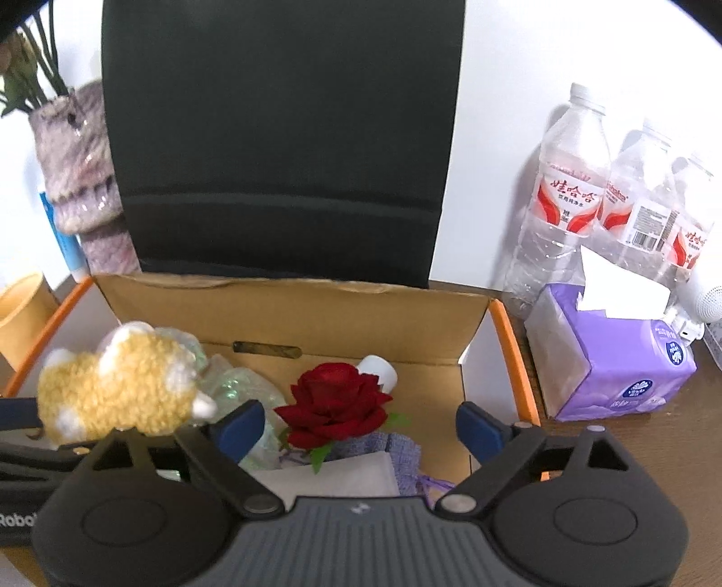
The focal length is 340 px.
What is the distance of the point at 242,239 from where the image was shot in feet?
0.724

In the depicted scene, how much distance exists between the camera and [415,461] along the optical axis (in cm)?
18.9

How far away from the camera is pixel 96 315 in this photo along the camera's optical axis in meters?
0.231

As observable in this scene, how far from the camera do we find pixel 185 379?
0.146 m

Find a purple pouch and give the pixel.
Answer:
(384, 447)

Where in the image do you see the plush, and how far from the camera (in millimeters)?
[118, 393], 122 millimeters

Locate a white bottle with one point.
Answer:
[379,370]

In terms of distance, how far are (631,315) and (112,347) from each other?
34.3 cm

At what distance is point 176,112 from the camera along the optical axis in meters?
0.161

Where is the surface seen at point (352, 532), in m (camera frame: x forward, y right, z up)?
(0.049, -0.002, -0.035)

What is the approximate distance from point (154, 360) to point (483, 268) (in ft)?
1.041

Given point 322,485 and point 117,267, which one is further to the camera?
point 117,267

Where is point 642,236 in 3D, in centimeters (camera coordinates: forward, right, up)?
(21.1, 24.8, 7.9)

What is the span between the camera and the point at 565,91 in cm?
19.5

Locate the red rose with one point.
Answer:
[339, 402]

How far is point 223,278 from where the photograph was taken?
0.219 metres

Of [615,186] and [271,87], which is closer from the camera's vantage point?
[271,87]

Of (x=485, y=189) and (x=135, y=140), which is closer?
(x=135, y=140)

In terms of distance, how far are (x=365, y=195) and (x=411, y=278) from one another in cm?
6.4

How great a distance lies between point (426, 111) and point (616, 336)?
19.7 cm

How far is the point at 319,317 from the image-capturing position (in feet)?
0.773
